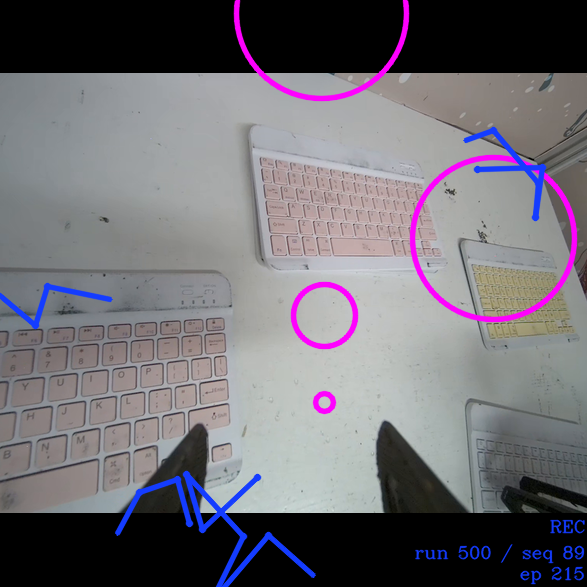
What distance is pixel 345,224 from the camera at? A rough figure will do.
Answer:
Approximately 28 cm.
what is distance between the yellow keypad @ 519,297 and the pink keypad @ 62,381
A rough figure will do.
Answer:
My estimate is 54 cm.
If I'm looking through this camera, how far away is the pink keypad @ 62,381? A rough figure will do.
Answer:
16 cm.
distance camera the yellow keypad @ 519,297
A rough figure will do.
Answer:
The yellow keypad @ 519,297 sits about 40 cm away.
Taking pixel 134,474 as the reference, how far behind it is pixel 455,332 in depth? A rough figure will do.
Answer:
That's about 16 cm.
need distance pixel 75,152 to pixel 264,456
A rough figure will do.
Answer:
That's roughly 27 cm.
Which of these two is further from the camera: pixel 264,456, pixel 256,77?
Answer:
The farther one is pixel 256,77.
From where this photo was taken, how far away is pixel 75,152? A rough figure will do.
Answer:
Estimated at 20 cm.
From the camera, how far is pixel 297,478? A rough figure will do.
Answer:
It's 21 cm away.
